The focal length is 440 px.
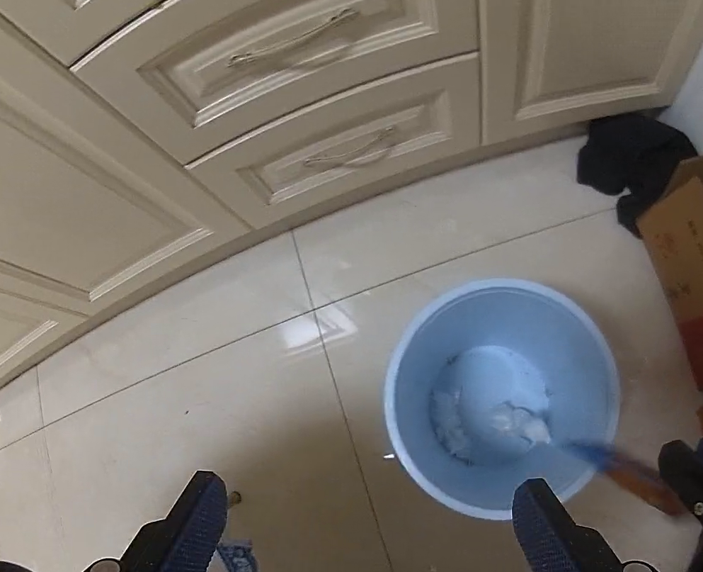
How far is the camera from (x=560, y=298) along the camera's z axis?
0.404m

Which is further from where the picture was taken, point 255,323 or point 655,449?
point 255,323

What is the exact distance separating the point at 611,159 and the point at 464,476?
570mm

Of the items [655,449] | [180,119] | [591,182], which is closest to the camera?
[180,119]

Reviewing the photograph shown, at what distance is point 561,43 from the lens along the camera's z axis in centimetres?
46.9

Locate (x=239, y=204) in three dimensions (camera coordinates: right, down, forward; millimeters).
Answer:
(-159, -120, 626)

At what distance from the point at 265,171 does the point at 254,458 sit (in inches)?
17.53

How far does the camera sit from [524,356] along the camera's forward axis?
61.6cm

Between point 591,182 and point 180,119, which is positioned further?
point 591,182

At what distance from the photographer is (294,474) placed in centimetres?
65.7

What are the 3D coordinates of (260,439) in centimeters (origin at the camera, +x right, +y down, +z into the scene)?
(-15.1, 24.5, 68.7)

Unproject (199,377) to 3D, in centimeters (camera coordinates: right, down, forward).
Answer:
(-26.8, 15.2, 74.4)

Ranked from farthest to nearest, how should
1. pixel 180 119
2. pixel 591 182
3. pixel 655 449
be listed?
pixel 591 182
pixel 655 449
pixel 180 119

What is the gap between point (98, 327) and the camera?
2.713 feet

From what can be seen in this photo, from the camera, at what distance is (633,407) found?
0.575 meters

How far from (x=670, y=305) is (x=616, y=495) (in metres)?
0.321

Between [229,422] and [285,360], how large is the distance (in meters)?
0.144

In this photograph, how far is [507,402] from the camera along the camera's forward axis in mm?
614

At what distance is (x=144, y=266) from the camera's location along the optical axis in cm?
66.8

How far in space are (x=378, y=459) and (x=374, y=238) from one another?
35.5 centimetres

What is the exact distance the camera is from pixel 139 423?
2.455 ft

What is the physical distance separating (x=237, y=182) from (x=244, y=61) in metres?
0.204

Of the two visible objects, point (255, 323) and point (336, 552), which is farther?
point (255, 323)
